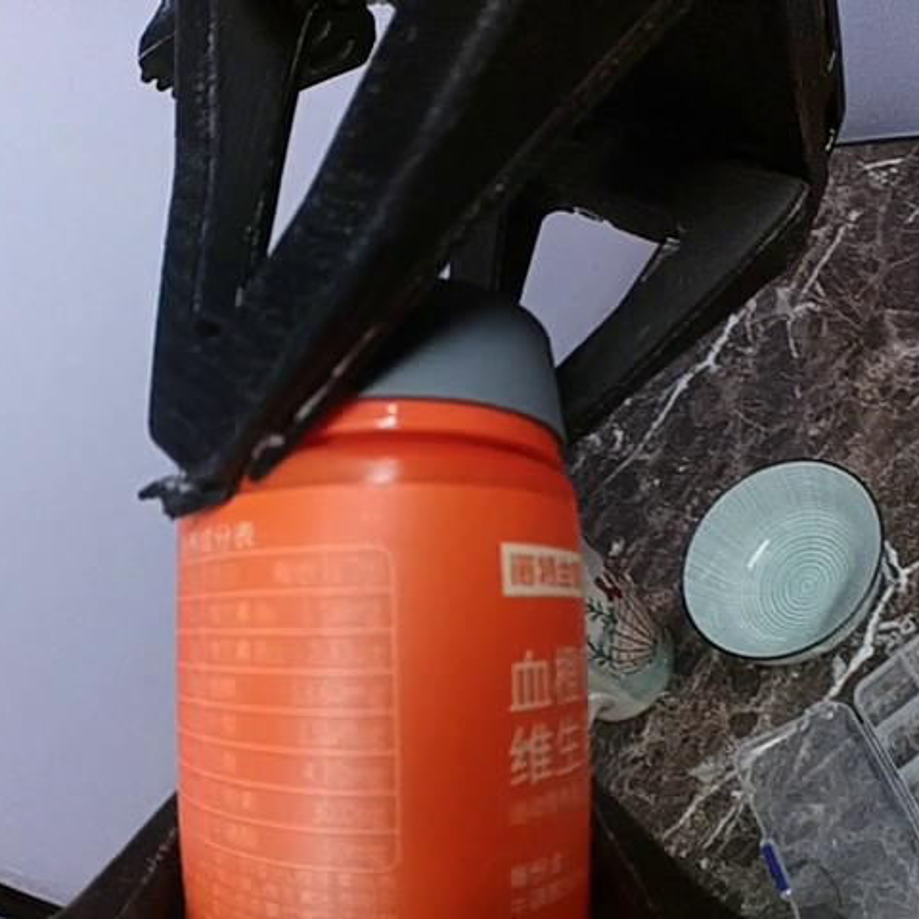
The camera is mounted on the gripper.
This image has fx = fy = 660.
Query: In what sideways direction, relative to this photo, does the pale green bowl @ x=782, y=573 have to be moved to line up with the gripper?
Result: Left
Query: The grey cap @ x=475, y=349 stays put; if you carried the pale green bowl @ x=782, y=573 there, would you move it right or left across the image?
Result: Left
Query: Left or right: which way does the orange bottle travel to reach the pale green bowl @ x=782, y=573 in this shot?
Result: Right
